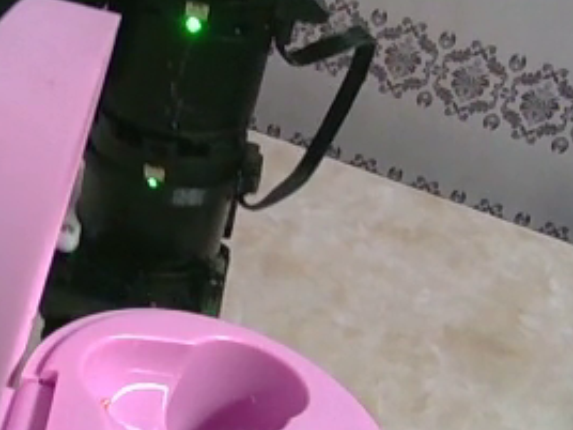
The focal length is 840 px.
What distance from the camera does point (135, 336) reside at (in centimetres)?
9.3

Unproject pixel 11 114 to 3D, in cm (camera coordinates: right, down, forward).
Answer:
(-2.0, -0.7, 6.0)

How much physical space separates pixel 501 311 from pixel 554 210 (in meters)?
0.20

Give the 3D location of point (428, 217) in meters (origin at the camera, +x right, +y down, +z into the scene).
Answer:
(0.110, 0.002, 0.675)

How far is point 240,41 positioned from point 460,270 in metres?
0.40

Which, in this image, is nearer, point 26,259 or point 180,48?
point 26,259

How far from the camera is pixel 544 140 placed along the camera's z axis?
737mm

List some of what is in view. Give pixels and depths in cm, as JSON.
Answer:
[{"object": "open pink case", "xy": [176, 407], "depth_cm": 9.6}]

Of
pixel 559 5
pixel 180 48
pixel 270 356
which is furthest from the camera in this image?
pixel 559 5

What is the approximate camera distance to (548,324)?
0.60 metres

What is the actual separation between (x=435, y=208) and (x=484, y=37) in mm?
147

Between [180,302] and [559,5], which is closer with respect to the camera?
[180,302]

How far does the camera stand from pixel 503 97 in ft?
2.39

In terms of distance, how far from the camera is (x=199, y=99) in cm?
27.0

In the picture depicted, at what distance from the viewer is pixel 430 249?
2.089 feet

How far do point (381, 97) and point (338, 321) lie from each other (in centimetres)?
27.8

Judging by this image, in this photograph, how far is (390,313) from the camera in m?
0.56

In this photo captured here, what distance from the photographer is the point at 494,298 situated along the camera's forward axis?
23.92 inches
